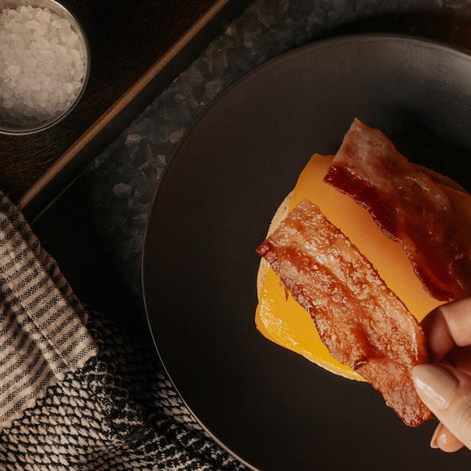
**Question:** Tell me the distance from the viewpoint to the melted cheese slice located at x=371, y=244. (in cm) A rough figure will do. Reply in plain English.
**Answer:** Roughly 47 cm from the viewpoint.

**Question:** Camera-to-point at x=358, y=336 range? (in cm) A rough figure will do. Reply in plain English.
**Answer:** It's 44 cm away.

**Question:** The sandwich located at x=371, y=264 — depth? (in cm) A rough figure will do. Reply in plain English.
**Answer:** 44 cm.

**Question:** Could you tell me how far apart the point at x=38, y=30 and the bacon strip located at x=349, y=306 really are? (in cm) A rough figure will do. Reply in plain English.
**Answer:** roughly 19 cm

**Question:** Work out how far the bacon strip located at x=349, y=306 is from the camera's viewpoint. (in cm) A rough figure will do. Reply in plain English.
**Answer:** The depth is 44 cm.

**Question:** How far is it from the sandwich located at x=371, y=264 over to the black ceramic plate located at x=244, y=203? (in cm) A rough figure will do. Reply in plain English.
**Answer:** About 8 cm, straight-line.

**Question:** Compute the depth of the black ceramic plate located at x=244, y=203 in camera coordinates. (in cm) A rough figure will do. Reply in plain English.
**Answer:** It's 48 cm away.

